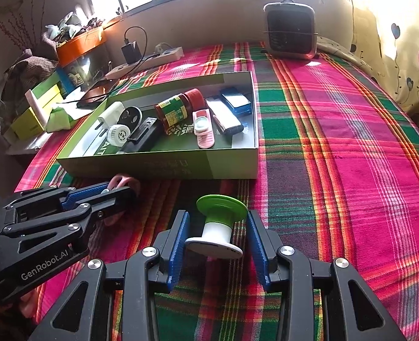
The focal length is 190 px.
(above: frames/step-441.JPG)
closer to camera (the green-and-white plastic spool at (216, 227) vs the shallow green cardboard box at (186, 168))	green-and-white plastic spool
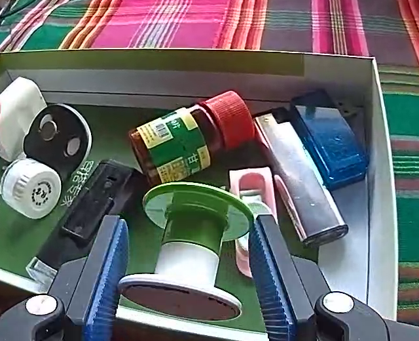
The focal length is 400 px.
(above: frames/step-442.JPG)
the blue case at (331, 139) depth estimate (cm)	18.7
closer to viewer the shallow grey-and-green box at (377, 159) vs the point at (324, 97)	shallow grey-and-green box at (377, 159)
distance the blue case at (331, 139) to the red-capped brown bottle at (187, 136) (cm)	6.9
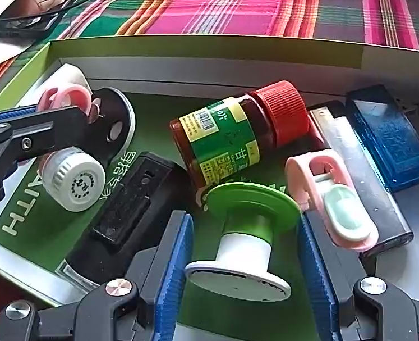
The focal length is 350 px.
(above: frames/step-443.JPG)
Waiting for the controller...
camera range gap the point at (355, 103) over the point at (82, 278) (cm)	3.3
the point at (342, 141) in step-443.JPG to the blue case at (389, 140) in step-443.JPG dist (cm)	2.2
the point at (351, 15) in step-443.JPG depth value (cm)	22.7
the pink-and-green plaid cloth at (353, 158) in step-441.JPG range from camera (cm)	14.2
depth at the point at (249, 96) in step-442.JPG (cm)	22.6
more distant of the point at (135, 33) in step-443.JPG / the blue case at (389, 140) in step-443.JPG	point at (135, 33) in step-443.JPG
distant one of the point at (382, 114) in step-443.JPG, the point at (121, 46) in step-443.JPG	point at (121, 46) in step-443.JPG
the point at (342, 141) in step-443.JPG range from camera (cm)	14.4
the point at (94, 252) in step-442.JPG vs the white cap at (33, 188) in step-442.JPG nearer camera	point at (94, 252) in step-442.JPG
